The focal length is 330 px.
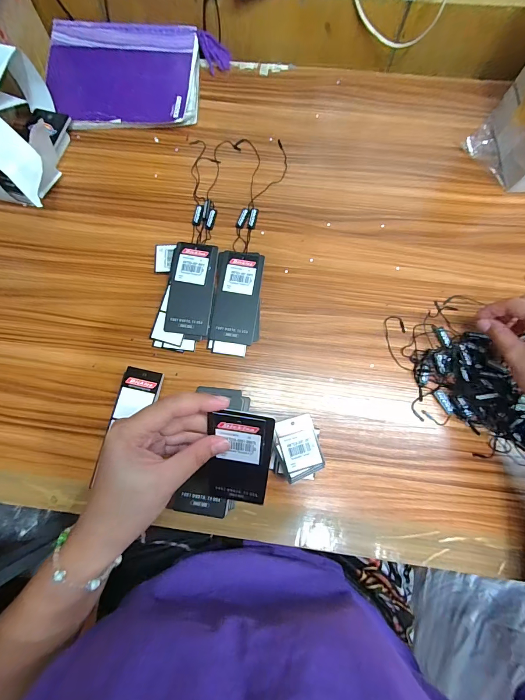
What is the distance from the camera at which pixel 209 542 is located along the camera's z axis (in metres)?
0.407

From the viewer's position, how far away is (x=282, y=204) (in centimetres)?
41.6

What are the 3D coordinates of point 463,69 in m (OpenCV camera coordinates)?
(0.287, -0.400, 0.463)

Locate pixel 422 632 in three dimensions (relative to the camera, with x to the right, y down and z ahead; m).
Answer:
(0.388, 0.682, 0.839)

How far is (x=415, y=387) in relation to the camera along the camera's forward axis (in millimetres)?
363

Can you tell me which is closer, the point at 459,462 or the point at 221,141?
the point at 459,462

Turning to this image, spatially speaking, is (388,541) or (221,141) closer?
(388,541)

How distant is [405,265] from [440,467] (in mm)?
224

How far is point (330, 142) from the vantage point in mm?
442

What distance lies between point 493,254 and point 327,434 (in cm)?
29.7

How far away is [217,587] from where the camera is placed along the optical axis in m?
0.316

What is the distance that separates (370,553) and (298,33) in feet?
2.123

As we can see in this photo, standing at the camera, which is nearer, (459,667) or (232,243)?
(232,243)

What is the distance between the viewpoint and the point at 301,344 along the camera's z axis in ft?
1.234

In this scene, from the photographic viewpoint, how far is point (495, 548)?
331 millimetres

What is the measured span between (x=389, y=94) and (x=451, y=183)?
0.161 m

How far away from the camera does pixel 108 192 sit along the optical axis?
1.393 feet

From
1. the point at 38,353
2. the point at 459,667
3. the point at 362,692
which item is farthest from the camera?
the point at 459,667

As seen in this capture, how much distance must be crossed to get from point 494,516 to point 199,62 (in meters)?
0.668

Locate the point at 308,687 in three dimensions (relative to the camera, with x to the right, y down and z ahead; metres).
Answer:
(0.028, 0.203, 0.209)

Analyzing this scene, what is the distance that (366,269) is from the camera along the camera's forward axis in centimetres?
39.2

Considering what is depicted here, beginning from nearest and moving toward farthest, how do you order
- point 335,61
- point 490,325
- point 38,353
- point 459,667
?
point 490,325 < point 38,353 < point 335,61 < point 459,667

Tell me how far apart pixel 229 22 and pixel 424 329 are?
48.2cm
